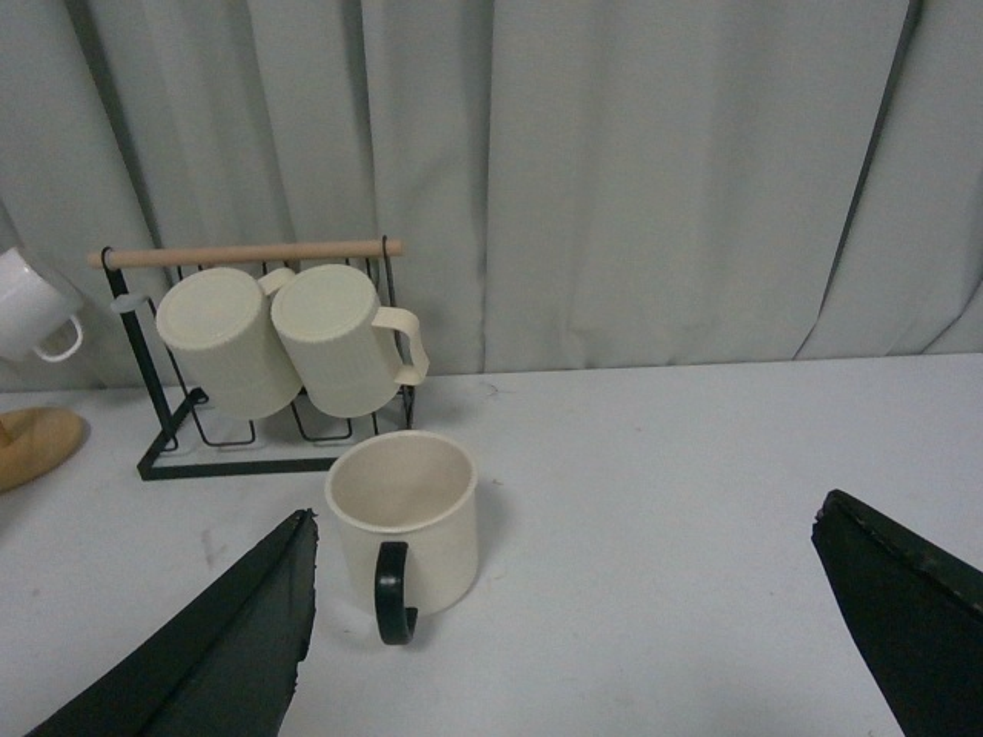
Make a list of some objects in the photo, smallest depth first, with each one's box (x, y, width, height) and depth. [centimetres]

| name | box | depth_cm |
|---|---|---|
| white mug | [157, 267, 144, 152] | 41.9 |
| white mug | [272, 264, 157, 154] | 42.3 |
| white mug | [326, 430, 152, 215] | 45.3 |
| white mug | [0, 249, 83, 113] | 47.1 |
| black metal mug rack | [89, 236, 326, 245] | 48.2 |

